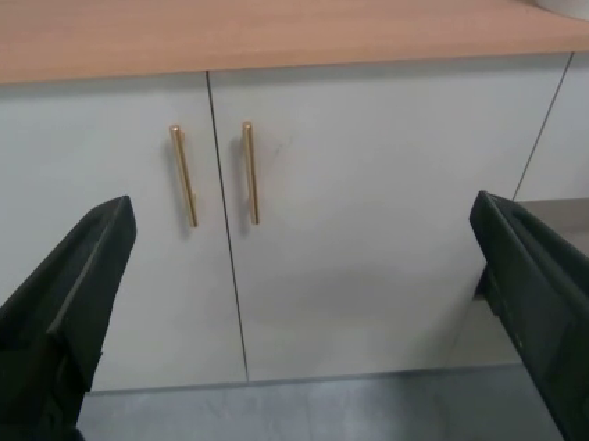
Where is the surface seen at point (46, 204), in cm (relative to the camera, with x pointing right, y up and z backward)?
(-30.9, 2.0, -54.7)

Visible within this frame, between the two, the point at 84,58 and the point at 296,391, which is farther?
the point at 296,391

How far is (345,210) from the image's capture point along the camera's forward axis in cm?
61.6

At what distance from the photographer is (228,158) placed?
21.20 inches

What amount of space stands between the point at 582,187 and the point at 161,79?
0.573m

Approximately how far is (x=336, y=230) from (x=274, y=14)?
291 millimetres

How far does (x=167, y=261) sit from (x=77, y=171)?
0.183 metres

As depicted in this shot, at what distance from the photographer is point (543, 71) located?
512 mm

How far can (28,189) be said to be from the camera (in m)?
0.529

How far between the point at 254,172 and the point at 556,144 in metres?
0.384

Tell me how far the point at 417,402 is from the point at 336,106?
731 millimetres

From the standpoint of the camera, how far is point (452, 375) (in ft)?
3.356

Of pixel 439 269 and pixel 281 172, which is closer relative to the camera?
pixel 281 172

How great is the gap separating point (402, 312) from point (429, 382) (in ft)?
1.043

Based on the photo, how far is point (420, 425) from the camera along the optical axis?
3.077 feet

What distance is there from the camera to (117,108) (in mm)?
476

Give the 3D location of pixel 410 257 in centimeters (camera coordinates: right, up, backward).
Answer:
(17.5, -5.6, -69.5)

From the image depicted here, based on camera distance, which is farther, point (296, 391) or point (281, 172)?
point (296, 391)

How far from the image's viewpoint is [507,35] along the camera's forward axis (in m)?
0.492

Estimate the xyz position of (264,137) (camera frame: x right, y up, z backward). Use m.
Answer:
(-0.035, 0.095, -0.525)

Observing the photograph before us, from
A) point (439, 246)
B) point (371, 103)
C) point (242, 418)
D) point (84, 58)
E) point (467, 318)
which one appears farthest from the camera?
point (242, 418)

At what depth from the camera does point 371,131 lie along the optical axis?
53.6 cm

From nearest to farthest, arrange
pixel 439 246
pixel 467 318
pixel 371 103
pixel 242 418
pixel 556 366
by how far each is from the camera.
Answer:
pixel 556 366, pixel 371 103, pixel 439 246, pixel 467 318, pixel 242 418
